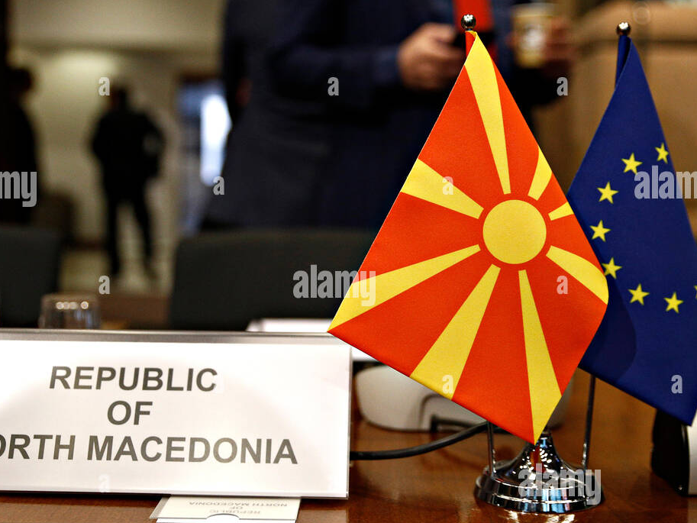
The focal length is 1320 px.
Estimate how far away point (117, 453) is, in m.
0.93
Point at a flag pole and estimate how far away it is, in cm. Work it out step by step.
Pixel: (591, 398)
Endpoints: (582, 466), (626, 25)
Size in the image = √((626 - 582)² + (466 - 25)²) = 443 px
Real size ≈ 31.1 cm
Distance from the camera = focal length · real size / size in the image = 1320 · 31.1 / 443 = 92.7 cm
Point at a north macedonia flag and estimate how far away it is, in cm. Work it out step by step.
Pixel: (480, 266)
Endpoints: (472, 31), (486, 418)
Size in the image = √((486 - 472)² + (418 - 31)²) = 387 px
Real size ≈ 25.8 cm
Distance from the camera = focal length · real size / size in the image = 1320 · 25.8 / 387 = 88.0 cm
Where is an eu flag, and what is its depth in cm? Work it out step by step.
Pixel: (642, 256)
Endpoints: (621, 38), (666, 411)
Size in the image = √((666 - 621)² + (411 - 38)²) = 376 px
Real size ≈ 26.2 cm
Distance from the camera = focal length · real size / size in the image = 1320 · 26.2 / 376 = 92.0 cm
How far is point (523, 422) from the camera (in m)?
0.88
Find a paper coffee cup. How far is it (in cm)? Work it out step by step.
Pixel: (531, 32)
Endpoints: (527, 67), (535, 2)
Size in the image = √((535 - 527)² + (67 - 2)²) = 65 px
Real size ≈ 8.3 cm
Distance from the camera = focal length · real size / size in the image = 1320 · 8.3 / 65 = 168.6 cm
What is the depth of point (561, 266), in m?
0.88
